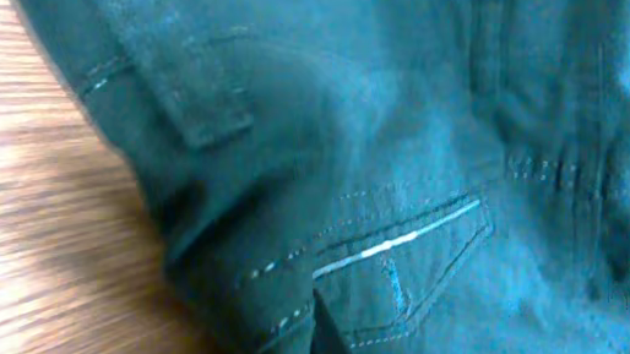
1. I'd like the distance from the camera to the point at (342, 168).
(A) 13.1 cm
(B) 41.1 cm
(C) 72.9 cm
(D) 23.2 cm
A
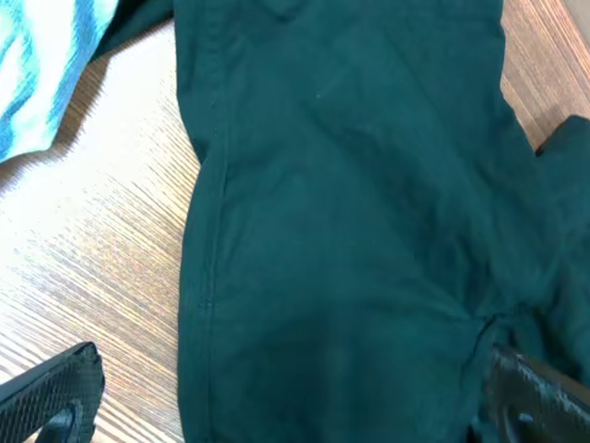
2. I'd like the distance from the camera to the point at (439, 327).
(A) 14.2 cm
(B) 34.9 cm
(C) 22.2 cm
B
